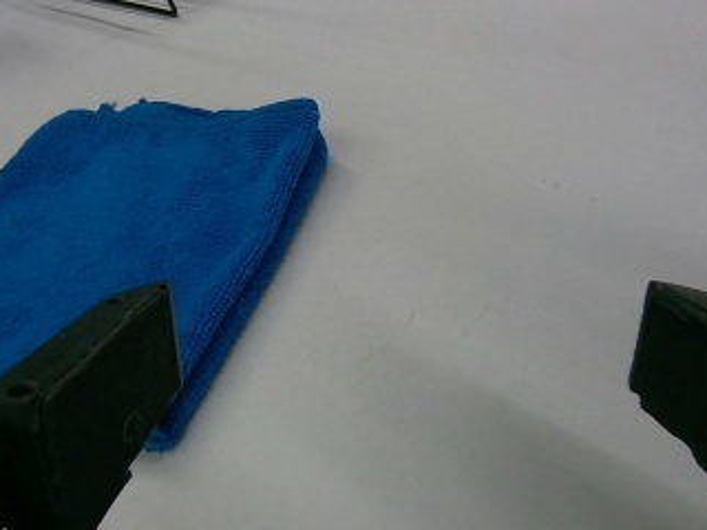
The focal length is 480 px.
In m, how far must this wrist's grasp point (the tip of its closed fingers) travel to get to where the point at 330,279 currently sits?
0.072

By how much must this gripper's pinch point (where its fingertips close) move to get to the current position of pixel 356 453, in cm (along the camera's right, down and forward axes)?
(-0.9, 4.8, 2.7)

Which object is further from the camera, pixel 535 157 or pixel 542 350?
pixel 535 157

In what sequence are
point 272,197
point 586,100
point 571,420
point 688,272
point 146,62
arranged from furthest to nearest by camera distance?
point 146,62, point 586,100, point 272,197, point 688,272, point 571,420

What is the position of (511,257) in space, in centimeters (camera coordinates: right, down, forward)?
(5.6, -0.3, 17.1)

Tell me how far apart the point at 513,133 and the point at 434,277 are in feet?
0.275

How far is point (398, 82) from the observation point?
252 mm

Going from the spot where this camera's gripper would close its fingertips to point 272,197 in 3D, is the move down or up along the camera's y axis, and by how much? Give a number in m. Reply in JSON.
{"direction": "up", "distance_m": 0.033}

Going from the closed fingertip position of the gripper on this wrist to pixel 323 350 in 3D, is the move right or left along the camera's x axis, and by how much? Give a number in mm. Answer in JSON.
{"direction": "left", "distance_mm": 20}

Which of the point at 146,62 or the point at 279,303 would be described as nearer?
the point at 279,303

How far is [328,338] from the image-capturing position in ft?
0.542

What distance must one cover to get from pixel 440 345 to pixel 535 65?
163 mm

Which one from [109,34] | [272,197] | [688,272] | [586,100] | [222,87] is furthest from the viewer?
[109,34]

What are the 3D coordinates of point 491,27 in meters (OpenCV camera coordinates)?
(0.077, -0.133, 0.266)

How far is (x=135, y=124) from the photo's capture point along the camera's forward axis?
0.249 meters

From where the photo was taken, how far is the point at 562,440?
0.424 feet

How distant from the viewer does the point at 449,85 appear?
242 millimetres

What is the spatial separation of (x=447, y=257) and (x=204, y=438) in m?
0.103

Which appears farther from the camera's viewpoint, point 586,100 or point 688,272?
point 586,100

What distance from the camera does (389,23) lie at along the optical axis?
29.4 centimetres

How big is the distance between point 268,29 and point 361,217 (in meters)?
0.197

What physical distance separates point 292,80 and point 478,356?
0.198 meters

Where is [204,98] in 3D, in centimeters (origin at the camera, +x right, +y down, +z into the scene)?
(-8.8, -9.9, 28.5)

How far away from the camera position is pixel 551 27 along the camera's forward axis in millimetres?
255

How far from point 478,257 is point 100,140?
20.1cm

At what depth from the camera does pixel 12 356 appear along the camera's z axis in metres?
0.179

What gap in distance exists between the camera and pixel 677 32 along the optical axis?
0.751ft
